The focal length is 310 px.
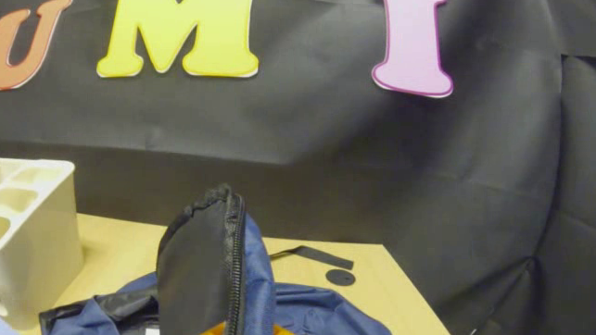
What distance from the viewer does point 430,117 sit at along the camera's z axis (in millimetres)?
565

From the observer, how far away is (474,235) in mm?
609

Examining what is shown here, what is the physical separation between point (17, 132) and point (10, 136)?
30mm

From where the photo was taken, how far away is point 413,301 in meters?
0.456

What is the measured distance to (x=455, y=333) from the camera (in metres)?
0.661

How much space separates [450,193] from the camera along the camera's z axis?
0.601m

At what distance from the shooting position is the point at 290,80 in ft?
1.822

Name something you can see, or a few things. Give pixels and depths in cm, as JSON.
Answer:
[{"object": "wooden table", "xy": [398, 300], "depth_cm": 45.5}, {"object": "cream bookshelf", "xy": [13, 226], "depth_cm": 21.4}]

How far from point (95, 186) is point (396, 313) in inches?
26.53

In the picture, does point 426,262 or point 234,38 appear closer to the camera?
point 234,38

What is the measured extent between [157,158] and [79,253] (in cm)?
26.6

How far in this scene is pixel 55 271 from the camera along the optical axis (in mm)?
295

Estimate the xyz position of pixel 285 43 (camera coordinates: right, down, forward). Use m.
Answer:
(-0.014, -0.272, 0.547)

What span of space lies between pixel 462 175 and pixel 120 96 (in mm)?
741

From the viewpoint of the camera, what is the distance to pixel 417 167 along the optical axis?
0.595 metres

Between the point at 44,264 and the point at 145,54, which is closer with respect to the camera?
the point at 44,264

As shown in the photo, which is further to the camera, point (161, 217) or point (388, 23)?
point (161, 217)

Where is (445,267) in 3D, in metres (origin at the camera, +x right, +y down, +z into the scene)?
(0.363, 0.248, 0.631)
